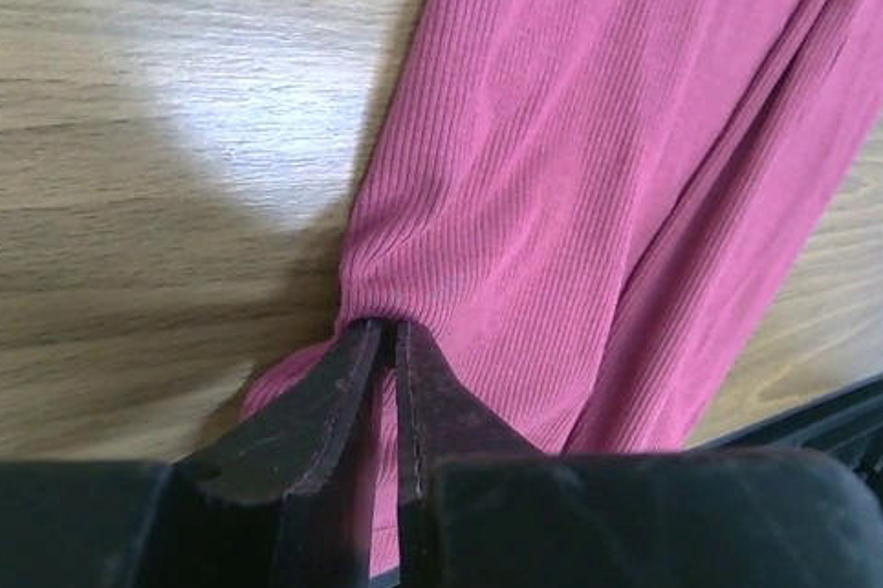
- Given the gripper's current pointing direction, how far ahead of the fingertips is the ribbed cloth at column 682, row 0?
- 6.9 centimeters.
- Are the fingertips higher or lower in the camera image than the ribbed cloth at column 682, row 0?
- Lower.
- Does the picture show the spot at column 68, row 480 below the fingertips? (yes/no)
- Yes.
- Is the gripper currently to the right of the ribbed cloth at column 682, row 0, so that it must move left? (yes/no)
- No.
